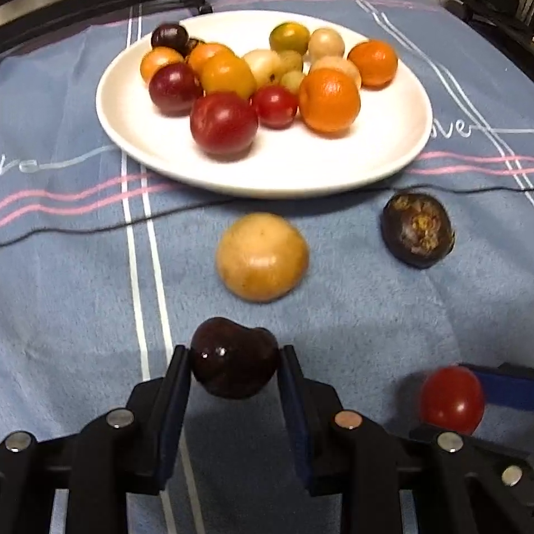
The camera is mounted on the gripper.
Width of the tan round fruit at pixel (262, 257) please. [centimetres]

4.5 cm, roughly.

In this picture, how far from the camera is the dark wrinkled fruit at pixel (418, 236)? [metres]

It's 0.170 m away.

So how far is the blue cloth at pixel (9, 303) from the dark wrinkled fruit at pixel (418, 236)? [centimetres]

That's roughly 23.9 cm.

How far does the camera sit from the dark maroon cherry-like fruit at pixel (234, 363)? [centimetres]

Roughly 10.9 cm.

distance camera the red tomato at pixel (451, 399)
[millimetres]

Roughly 103 mm.

